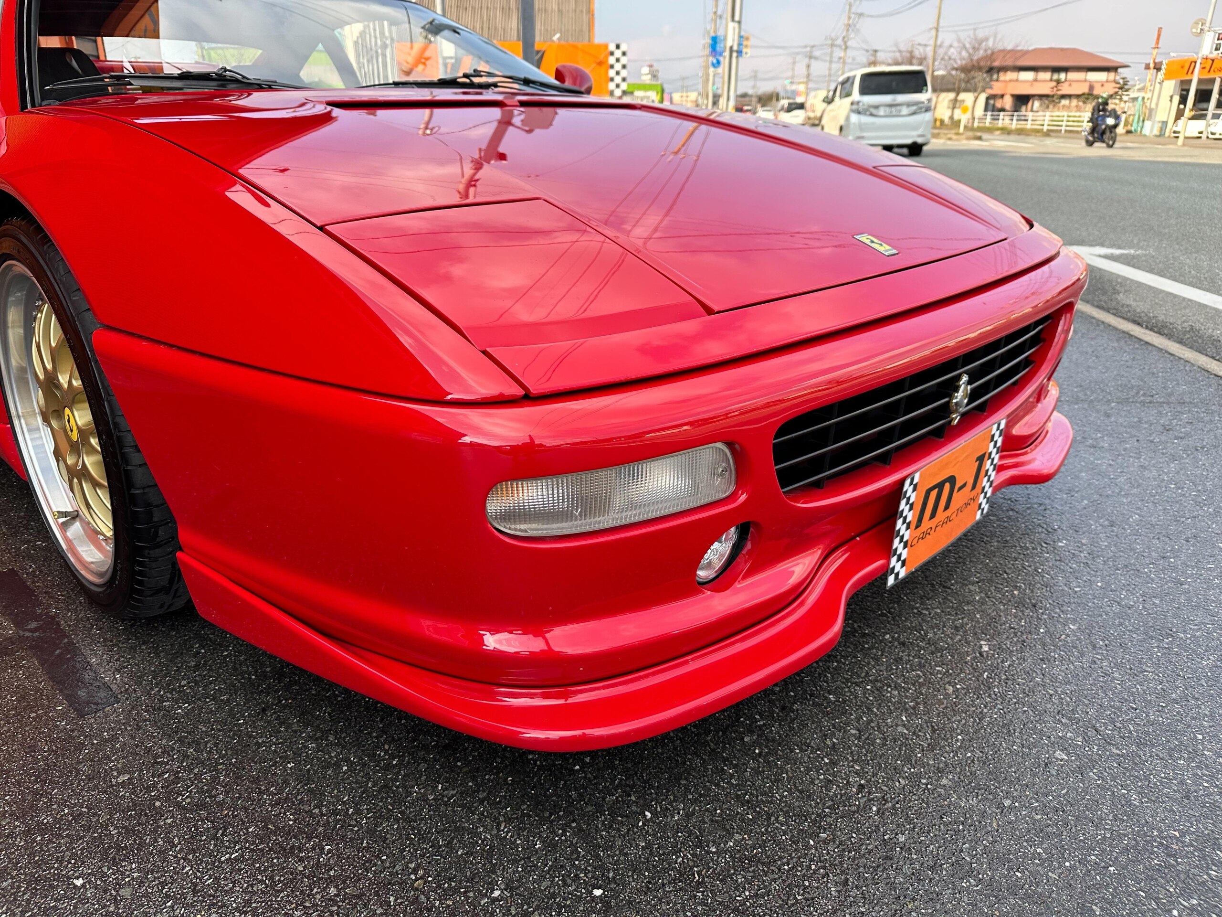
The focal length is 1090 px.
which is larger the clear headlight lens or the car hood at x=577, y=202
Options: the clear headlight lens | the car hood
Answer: the car hood
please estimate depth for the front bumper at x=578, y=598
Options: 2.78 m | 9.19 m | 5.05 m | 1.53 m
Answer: 1.53 m
